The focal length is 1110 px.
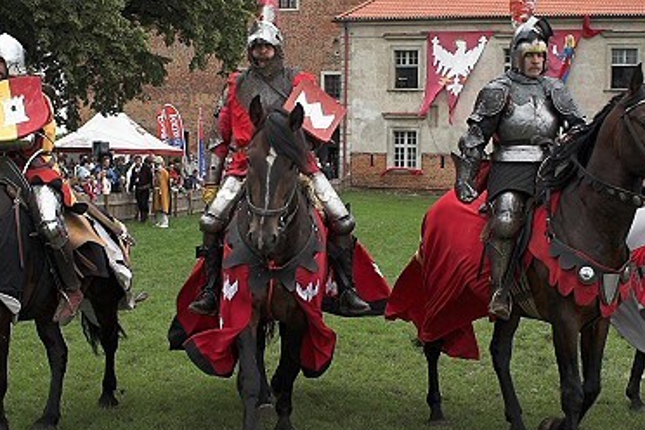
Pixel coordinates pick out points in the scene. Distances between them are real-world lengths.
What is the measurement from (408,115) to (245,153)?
127ft

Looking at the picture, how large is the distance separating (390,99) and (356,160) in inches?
119

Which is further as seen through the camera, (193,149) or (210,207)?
(193,149)

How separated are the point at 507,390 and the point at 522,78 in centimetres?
236

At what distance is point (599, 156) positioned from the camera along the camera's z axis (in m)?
7.33

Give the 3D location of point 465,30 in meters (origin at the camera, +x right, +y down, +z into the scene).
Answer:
(5.78, -7.46, 44.81)

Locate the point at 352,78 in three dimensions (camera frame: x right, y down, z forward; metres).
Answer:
(1.27, -5.70, 46.49)

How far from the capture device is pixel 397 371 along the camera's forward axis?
426 inches

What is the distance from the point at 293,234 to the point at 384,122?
39.4 m

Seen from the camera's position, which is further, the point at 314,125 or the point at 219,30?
the point at 219,30

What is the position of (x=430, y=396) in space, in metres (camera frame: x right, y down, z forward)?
(0.87, 1.46, 8.98)

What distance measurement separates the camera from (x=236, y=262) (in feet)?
24.9

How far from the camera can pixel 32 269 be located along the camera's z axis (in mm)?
8071

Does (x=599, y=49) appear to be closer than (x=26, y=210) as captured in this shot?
No

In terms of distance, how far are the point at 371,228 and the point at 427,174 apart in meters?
20.2

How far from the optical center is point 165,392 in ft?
31.9

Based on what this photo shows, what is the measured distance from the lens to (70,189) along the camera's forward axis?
8465 millimetres

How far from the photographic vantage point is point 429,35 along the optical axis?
149ft

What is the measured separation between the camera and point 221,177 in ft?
27.3

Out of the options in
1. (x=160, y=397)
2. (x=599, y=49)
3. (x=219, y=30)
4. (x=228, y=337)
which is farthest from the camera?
(x=599, y=49)

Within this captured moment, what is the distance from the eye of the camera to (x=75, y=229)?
27.5 ft

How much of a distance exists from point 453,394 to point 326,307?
6.25 ft

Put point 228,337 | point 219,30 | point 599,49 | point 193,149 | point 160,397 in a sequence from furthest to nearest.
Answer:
point 193,149 > point 599,49 > point 219,30 > point 160,397 > point 228,337
